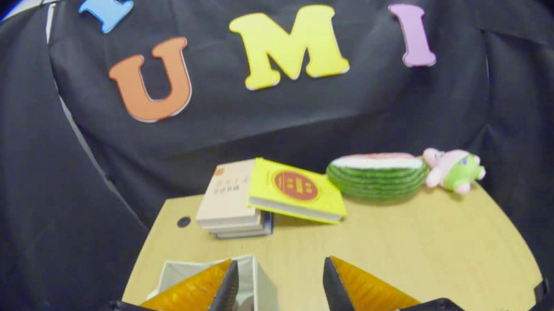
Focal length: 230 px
Sanity check: how long is the yellow book really, in mm? No need to be exact. Spell it out. Two hundred fifty-six millimetres.
Find the depth of the storage box. Give it in mm. No need to be exact. Spell it out. Three hundred eighty-two millimetres.
